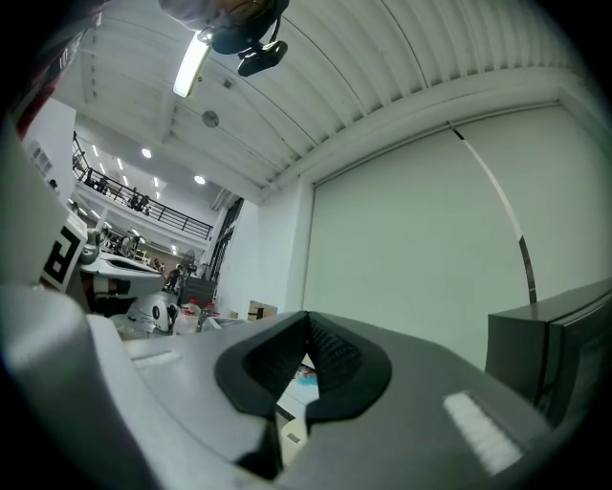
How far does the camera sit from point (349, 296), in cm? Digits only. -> 103.6
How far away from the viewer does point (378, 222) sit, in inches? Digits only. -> 42.8
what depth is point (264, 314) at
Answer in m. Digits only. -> 1.355
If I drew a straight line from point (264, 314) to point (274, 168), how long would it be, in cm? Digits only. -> 203.2
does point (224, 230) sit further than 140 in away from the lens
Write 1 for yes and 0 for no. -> 1
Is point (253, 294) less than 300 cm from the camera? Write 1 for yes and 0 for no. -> 1
